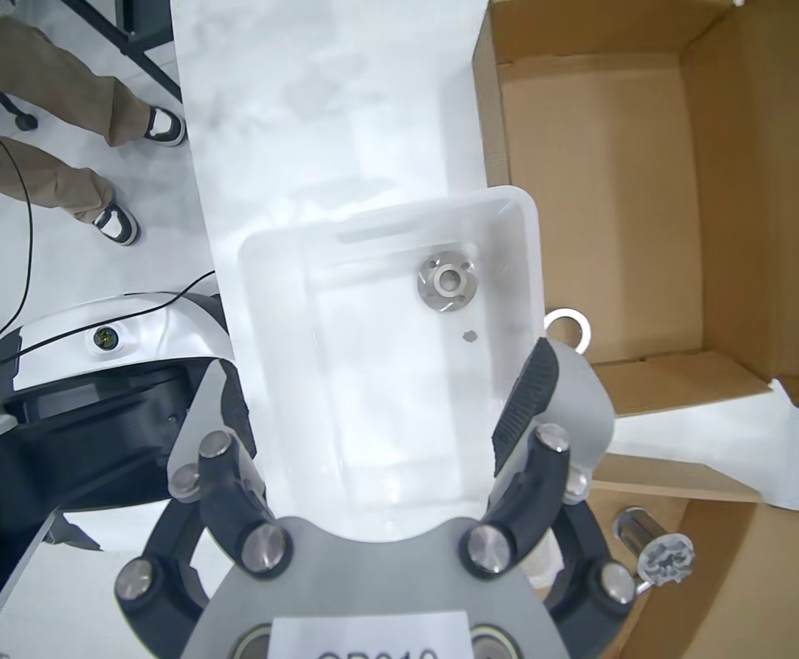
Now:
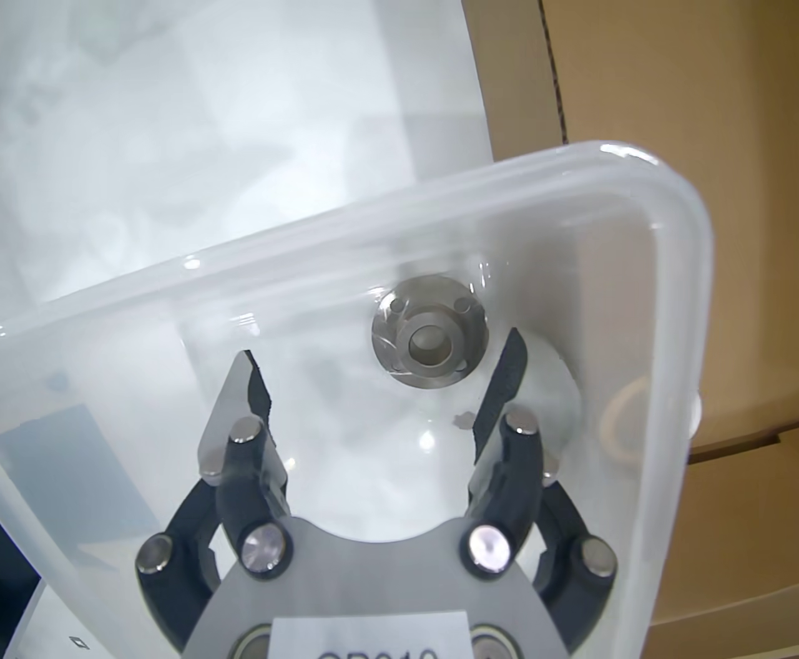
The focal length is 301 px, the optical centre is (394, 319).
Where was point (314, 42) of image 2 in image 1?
[419, 125]
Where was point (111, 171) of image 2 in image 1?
[299, 165]
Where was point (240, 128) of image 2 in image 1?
[376, 156]
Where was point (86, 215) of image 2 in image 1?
[276, 185]
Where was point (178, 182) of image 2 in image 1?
[337, 176]
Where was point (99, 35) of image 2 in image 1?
[305, 95]
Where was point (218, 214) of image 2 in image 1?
[356, 195]
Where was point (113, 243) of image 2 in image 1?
[290, 202]
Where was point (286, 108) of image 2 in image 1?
[401, 151]
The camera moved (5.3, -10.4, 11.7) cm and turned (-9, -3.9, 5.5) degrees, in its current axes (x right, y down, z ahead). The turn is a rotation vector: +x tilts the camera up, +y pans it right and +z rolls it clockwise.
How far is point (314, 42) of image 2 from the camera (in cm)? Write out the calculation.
In image 1: (419, 125)
Lens distortion: too large to triangulate
Depth by eye: about 11.7 cm
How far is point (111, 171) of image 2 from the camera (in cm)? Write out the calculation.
In image 1: (299, 165)
Lens distortion: too large to triangulate
Depth by eye: about 13.8 cm
